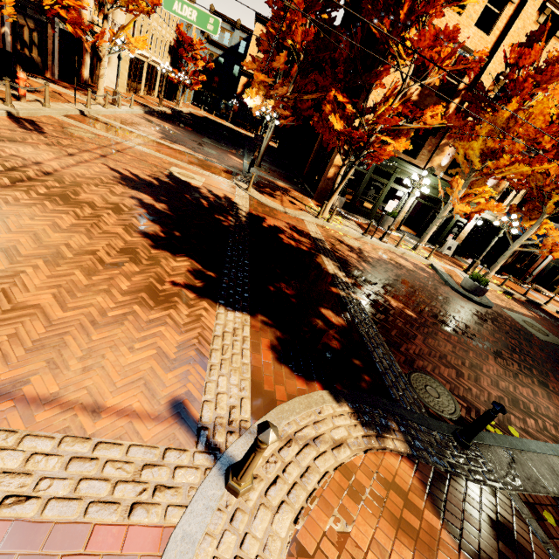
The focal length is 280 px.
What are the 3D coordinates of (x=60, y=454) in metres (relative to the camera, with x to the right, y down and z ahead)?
(-1.89, 1.51, 2.41)

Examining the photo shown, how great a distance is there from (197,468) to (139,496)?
52cm

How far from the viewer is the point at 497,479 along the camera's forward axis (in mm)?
3896

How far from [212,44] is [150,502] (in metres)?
67.7

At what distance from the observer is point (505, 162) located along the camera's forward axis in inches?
465

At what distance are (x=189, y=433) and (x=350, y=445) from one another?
201cm

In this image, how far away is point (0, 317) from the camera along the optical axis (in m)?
3.24

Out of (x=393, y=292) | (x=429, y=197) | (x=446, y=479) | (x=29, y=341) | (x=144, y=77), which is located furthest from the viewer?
(x=429, y=197)

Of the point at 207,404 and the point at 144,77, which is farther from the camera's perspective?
the point at 144,77

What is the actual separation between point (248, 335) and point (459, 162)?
1438cm

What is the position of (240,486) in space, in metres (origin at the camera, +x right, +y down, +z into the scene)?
(-0.36, 1.93, 2.60)

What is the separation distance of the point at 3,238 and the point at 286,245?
6385 millimetres

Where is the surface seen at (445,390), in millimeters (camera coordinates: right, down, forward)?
(3241, 2181, 5473)

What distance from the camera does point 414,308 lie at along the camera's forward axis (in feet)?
28.1

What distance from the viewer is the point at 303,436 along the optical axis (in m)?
3.42

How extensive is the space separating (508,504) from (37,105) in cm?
1720

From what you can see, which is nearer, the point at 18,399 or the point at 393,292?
the point at 18,399

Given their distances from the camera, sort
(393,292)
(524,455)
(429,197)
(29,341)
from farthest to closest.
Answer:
1. (429,197)
2. (393,292)
3. (524,455)
4. (29,341)

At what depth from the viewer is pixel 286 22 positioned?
563 inches

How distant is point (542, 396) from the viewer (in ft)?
22.7

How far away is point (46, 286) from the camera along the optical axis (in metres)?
3.87

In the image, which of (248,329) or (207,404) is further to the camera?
(248,329)

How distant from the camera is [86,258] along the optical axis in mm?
4680
